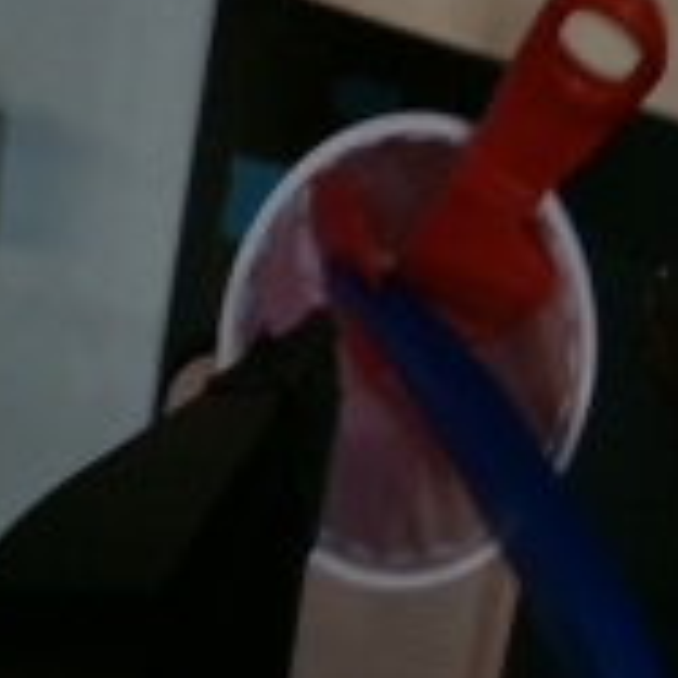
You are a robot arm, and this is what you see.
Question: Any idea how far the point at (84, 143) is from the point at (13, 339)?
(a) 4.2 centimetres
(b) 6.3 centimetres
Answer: b

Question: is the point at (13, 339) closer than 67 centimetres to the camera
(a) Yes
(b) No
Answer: a

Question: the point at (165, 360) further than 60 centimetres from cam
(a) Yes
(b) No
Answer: b

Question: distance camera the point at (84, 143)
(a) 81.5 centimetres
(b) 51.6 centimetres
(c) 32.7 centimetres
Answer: c

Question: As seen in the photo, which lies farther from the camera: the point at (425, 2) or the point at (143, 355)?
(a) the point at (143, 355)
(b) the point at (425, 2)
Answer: a

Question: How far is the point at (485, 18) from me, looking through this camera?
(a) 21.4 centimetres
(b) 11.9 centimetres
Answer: a

